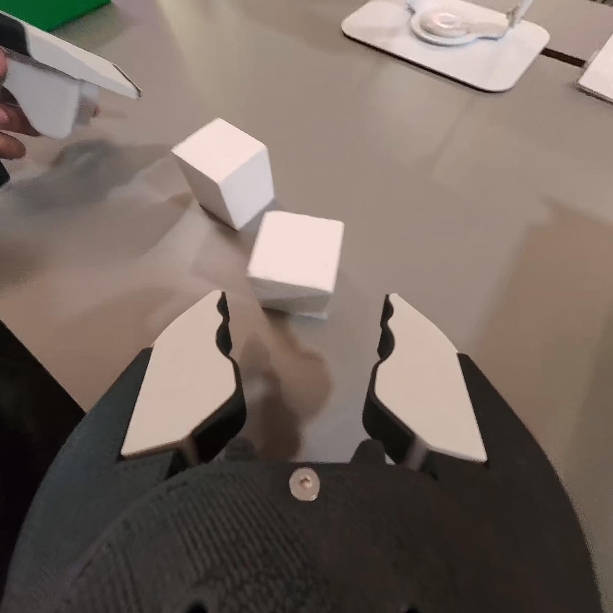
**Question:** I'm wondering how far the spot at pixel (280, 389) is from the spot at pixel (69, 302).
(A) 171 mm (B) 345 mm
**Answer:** (A)

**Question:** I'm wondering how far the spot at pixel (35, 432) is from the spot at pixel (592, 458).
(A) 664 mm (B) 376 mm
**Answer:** (B)

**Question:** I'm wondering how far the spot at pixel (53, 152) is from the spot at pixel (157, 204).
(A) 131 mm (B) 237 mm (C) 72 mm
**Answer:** (A)

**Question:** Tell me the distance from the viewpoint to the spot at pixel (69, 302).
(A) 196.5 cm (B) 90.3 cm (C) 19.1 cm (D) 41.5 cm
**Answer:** (C)

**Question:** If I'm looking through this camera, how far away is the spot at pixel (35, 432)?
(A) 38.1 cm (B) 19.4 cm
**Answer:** (B)

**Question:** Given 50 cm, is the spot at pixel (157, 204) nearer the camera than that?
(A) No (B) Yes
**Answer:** (B)

